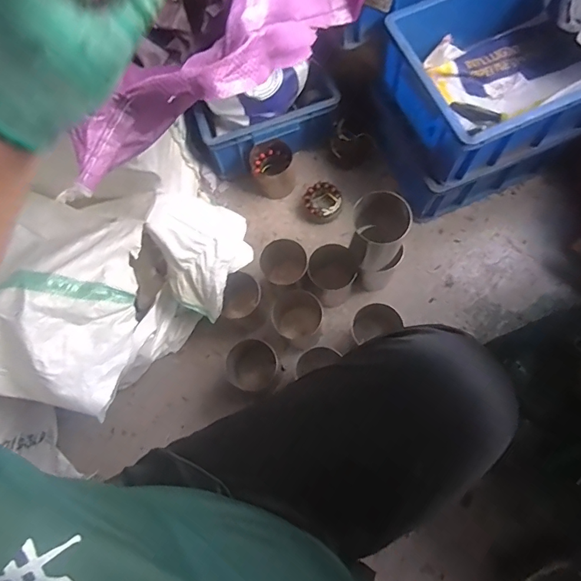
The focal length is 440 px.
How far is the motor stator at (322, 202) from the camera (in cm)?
97.6
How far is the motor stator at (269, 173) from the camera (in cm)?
97.6
